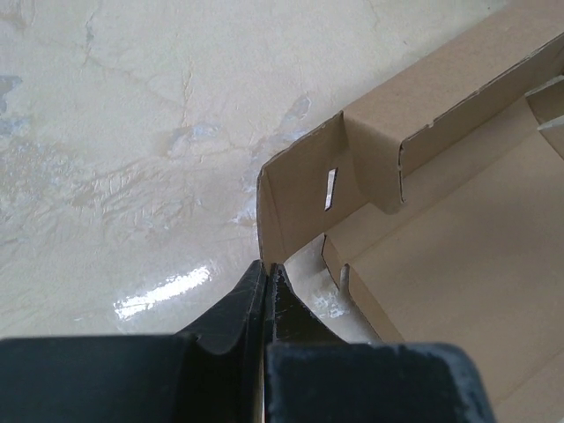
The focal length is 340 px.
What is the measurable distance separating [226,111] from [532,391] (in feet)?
0.984

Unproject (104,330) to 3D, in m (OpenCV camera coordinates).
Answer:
(-0.130, 0.083, 0.242)

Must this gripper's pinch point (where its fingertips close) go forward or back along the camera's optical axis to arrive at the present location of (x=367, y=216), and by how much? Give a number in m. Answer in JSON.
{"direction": "forward", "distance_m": 0.101}

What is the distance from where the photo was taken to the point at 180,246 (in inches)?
9.99

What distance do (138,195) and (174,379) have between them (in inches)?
9.87

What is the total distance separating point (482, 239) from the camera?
0.251 meters

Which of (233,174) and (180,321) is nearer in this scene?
(180,321)

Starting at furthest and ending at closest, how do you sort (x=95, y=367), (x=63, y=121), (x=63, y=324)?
1. (x=63, y=121)
2. (x=63, y=324)
3. (x=95, y=367)

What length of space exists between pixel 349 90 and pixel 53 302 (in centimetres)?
27.6

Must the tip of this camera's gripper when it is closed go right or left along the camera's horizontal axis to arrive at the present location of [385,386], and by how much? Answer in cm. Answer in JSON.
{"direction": "right", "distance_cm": 1.7}

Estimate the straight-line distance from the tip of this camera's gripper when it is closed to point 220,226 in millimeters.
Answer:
117

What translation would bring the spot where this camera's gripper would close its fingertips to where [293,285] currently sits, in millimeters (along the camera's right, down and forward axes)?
(12, 27, 101)

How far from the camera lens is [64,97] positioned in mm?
276

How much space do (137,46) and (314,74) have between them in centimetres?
14.9

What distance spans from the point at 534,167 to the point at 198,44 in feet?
0.936

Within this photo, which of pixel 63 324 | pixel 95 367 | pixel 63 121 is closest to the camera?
pixel 95 367

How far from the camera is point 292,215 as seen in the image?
0.190 m

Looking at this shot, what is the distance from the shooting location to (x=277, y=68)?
0.924 ft

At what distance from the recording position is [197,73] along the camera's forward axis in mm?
280

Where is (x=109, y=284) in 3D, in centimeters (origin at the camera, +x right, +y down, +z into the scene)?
(-13.0, 5.1, 24.8)

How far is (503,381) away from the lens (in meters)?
0.233

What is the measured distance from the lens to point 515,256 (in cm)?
25.0

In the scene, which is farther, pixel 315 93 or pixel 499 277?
pixel 315 93

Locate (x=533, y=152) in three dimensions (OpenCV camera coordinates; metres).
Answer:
(0.190, -0.047, 0.262)

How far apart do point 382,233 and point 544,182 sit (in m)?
0.132

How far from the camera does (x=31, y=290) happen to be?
0.810ft

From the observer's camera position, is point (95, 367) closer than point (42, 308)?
Yes
